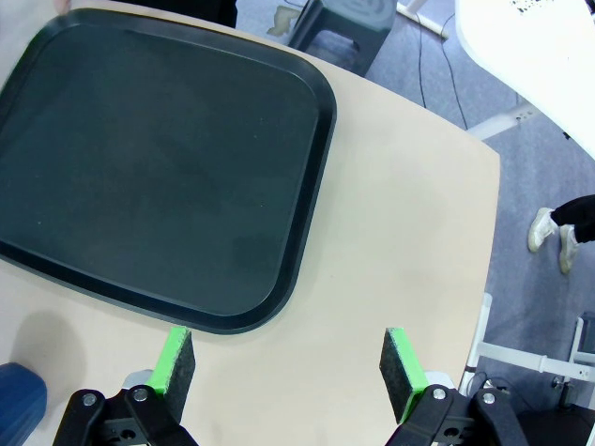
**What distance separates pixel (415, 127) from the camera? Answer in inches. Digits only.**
13.7

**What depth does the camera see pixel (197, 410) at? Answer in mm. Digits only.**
262

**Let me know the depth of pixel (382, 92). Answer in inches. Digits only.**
13.5

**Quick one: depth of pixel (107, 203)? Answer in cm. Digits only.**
26.1

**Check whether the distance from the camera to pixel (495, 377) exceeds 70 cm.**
yes

